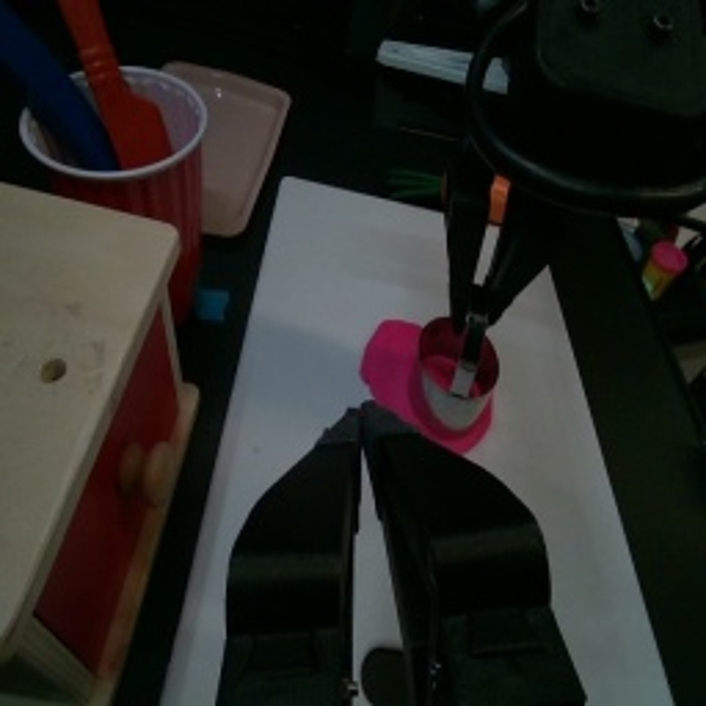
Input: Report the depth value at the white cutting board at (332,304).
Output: About 35.0cm
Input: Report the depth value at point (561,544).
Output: About 27.6cm
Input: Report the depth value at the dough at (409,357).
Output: About 32.6cm
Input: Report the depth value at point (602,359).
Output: About 37.0cm
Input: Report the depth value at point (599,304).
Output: About 40.8cm
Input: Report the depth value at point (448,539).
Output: About 7.3cm
